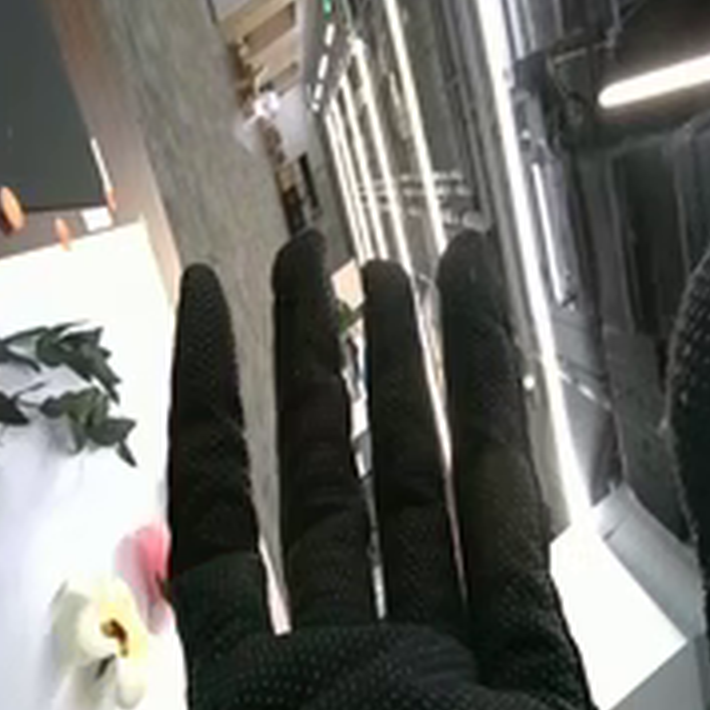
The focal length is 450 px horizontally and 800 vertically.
distant one of the green leafy sprig @ (x=49, y=380), the point at (x=492, y=225) = The point at (x=492, y=225).
the cream flower @ (x=109, y=632)-to-point at (x=49, y=341) depth gap = 3.4 cm.
estimated depth of the point at (x=29, y=93) = 29.8 cm.
dist the green leafy sprig @ (x=49, y=380) to the point at (x=492, y=225) = 507.0 cm.
farther of the point at (x=700, y=632) and the point at (x=141, y=616) = The point at (x=700, y=632).
farther target (the point at (x=37, y=29), the point at (x=596, y=157)) = The point at (x=596, y=157).
distance between the point at (x=596, y=157) and the cream flower @ (x=109, y=632) = 358.1 cm.
